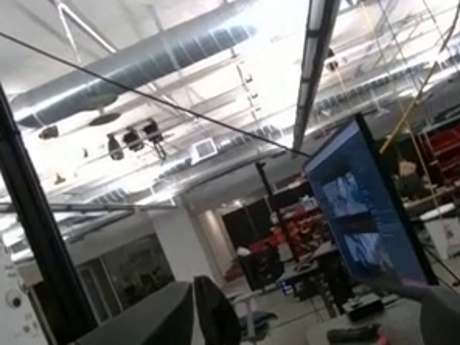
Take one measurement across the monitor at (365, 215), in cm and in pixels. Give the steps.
True span ≈ 41.4 cm
Edge pixels: (330, 139), (401, 293)
Apparent span = √((401 − 330)² + (293 − 139)²) = 170 px
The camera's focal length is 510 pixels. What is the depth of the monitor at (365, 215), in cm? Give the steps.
Distance = focal length × true span ÷ apparent span = 510 × 41.4 ÷ 170 = 124.2 cm
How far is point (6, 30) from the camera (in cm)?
347.8
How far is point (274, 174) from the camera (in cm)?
571.4
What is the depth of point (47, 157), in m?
5.079
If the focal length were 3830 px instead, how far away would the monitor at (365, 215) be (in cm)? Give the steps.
Distance = focal length × true span ÷ apparent span = 3830 × 41.4 ÷ 170 = 932.7 cm
